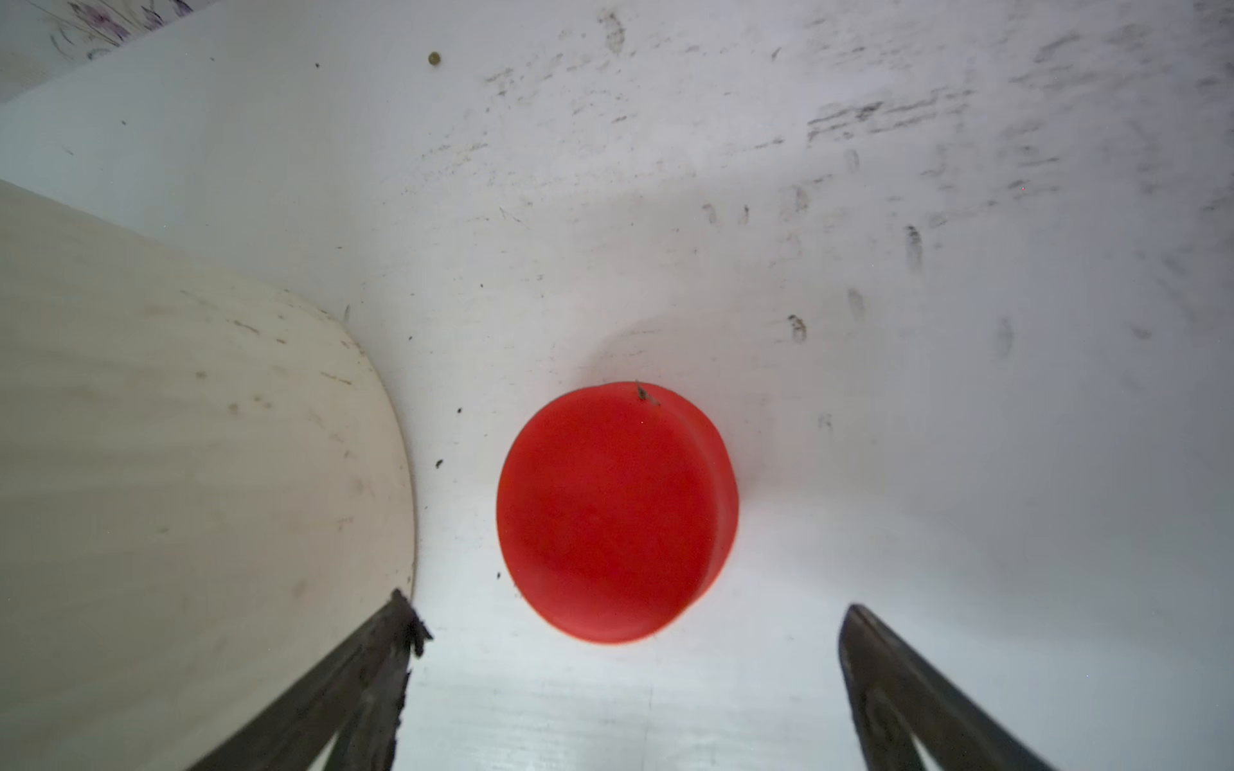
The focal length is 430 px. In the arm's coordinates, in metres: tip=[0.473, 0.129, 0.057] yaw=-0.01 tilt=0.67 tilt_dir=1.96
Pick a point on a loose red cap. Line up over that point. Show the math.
Loose red cap: pixel (615, 509)
Going straight down, the gripper lands at: (644, 604)
Error right in the picture ≈ -0.007 m
Error up in the picture ≈ 0.022 m
Picture right, in the arm's axes = (cos(yaw), sin(yaw)) = (cos(-0.01), sin(-0.01)) = (1.000, -0.010)
Picture up, in the arm's axes = (-sin(yaw), cos(yaw)) = (0.010, 1.000)
Move = error right * picture right + error up * picture up = -0.007 * (1.000, -0.010) + 0.022 * (0.010, 1.000) = (-0.007, 0.022) m
Target = tip + move = (0.473, 0.129) + (-0.007, 0.022) = (0.466, 0.151) m
Distance to move = sqrt((-0.007)^2 + 0.022^2) = 0.023 m
Lined up to begin with (within 0.02 m)? 0.023 >= 0.02, so no
